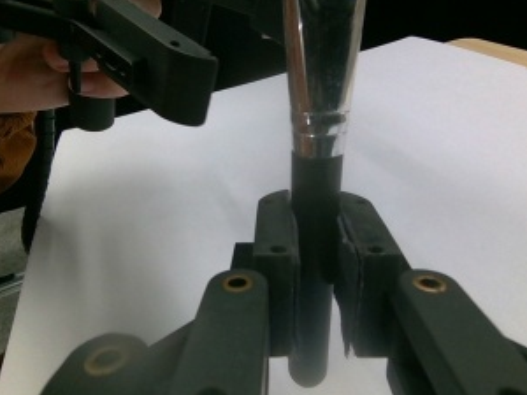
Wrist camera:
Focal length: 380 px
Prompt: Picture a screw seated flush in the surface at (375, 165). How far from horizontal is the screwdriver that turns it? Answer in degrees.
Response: ~90°

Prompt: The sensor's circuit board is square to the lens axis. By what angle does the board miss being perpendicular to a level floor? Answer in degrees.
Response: ~36°

